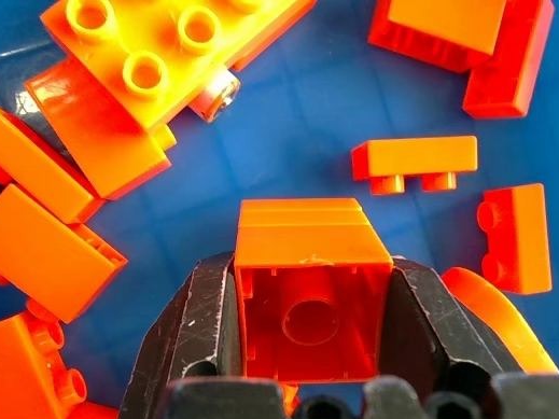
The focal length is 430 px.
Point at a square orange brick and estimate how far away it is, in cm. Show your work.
Pixel: (310, 274)
Edge pixels: (237, 292), (386, 289)
Span in the image = sqrt((386 - 237)**2 + (292 - 289)**2) = 149 px
Physical span ~ 3.2 cm
Depth = focal length * physical span / span in the image = 430 * 3.2 / 149 = 9.2 cm
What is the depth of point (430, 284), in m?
0.08
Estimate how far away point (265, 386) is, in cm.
6.0
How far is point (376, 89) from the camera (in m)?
0.13
